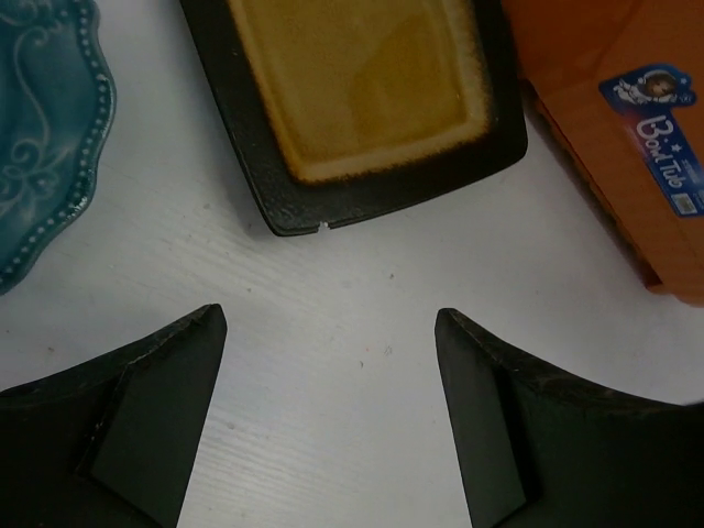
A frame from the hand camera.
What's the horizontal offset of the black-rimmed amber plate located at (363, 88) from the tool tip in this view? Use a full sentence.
The side offset from the fingertips to the black-rimmed amber plate located at (363, 88) works out to 1.6 cm to the right.

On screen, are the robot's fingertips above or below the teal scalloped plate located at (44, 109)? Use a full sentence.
In the picture, the robot's fingertips are below the teal scalloped plate located at (44, 109).

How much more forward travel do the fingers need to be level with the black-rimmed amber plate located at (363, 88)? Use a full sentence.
Along the gripper's pointing direction, the black-rimmed amber plate located at (363, 88) lies ahead of the fingertips by 15.5 cm.

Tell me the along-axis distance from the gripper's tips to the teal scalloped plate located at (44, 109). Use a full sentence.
Along where the gripper points, the separation between its tips and the teal scalloped plate located at (44, 109) is 7.4 cm.

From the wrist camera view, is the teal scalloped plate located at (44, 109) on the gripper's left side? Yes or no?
yes

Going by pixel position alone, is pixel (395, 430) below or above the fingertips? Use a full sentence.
Pixel (395, 430) appears below the fingertips in the camera image.

